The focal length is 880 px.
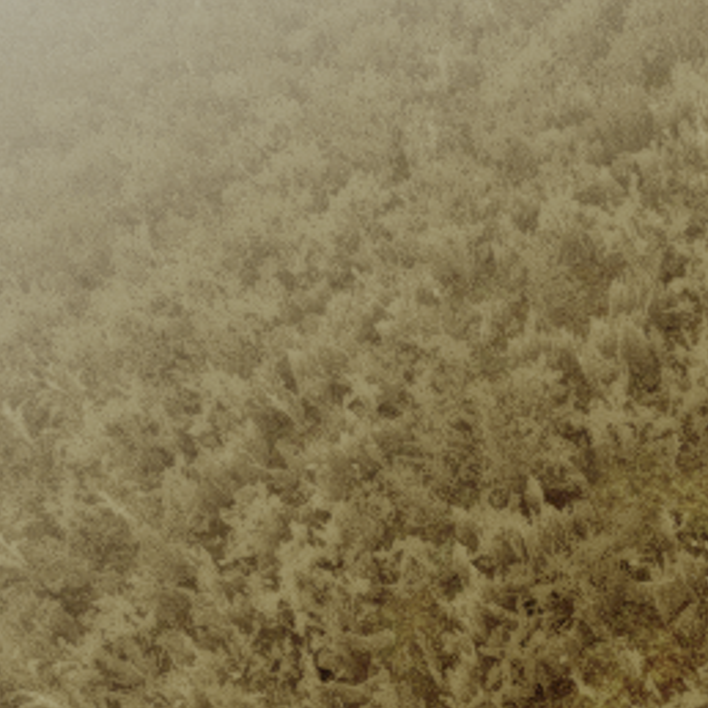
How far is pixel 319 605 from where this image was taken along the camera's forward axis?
173 inches

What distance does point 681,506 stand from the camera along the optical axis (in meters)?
4.23

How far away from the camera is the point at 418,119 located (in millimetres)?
7010

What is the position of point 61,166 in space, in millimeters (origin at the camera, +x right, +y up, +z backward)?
(-2873, 1877, -8970)

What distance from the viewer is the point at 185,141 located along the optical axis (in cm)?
829

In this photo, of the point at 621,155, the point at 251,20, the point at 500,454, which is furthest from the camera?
the point at 251,20

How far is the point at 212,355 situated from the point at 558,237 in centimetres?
244

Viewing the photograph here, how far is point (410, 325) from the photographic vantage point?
546 centimetres

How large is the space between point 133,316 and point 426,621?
10.2ft

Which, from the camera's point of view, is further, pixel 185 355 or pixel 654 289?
pixel 185 355

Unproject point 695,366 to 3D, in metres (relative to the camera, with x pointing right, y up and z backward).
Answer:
(1.75, -0.06, -4.35)

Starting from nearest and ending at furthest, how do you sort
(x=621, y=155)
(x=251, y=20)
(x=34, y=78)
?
(x=621, y=155) → (x=251, y=20) → (x=34, y=78)

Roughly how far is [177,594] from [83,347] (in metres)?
2.14

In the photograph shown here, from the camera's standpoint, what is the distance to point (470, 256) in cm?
590

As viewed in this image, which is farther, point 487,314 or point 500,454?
point 487,314

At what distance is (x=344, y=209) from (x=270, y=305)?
3.80 feet

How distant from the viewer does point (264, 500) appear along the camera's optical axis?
192 inches

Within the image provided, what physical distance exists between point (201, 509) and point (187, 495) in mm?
123

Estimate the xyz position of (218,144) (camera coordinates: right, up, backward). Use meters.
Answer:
(-1.24, 1.97, -8.32)

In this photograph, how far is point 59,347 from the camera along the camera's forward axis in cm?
674

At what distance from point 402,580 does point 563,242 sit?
247 centimetres

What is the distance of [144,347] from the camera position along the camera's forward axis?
21.7 ft

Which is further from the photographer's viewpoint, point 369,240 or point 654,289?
point 369,240
